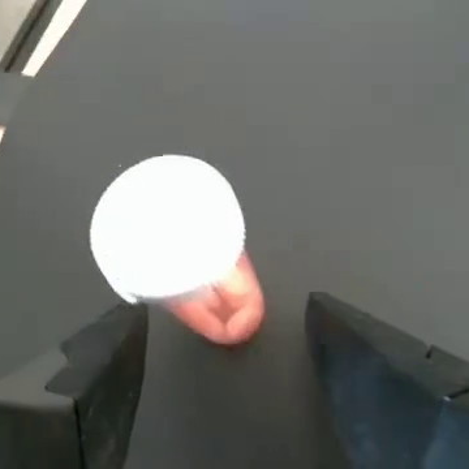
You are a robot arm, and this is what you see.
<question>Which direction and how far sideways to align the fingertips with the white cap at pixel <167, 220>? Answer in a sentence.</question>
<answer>The arm's lateral step to align the jaws with the white cap at pixel <167, 220> is 1.4 centimeters left.</answer>
